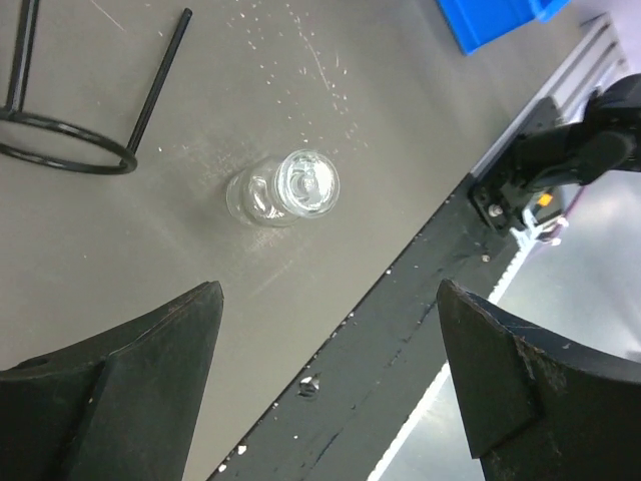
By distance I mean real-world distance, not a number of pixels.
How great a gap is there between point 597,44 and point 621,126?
324 mm

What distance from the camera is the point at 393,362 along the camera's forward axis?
13.87 inches

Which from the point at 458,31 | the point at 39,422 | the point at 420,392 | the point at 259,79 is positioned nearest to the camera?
the point at 39,422

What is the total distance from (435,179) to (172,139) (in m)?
0.247

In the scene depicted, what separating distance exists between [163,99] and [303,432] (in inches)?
10.51

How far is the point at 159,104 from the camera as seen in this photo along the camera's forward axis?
0.856ft

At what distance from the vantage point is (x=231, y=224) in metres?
0.285

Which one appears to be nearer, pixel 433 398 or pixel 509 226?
pixel 433 398

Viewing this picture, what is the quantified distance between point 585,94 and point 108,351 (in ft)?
2.124

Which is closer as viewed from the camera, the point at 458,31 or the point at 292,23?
the point at 292,23

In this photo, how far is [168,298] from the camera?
0.860 feet

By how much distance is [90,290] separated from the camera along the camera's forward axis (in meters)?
0.239

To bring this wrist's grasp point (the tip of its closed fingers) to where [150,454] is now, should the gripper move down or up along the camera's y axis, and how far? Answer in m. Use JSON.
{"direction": "down", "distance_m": 0.032}

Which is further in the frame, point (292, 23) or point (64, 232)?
point (292, 23)

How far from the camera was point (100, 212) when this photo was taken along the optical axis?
242 millimetres

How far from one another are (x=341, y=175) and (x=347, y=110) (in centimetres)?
5.8

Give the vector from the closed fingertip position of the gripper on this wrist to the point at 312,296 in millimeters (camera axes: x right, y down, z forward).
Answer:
(-11, 25, 168)

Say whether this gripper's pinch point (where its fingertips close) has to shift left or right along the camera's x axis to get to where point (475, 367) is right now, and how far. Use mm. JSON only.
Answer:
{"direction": "right", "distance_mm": 41}

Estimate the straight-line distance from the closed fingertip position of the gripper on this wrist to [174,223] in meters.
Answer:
0.158

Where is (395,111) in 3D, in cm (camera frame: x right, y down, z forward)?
(6.5, -12.1, 36.5)

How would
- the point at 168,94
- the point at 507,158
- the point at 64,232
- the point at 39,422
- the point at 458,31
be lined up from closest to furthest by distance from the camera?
the point at 39,422, the point at 64,232, the point at 168,94, the point at 458,31, the point at 507,158

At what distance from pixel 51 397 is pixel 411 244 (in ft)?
1.099

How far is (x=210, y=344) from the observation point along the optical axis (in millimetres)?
137

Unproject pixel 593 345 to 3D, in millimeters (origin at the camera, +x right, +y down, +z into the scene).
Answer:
(370, 143, 534)

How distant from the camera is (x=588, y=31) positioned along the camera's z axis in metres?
0.550

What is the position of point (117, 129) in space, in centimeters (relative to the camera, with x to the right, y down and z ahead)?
(-13.3, -7.1, 24.8)

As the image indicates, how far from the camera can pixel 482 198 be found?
1.352ft
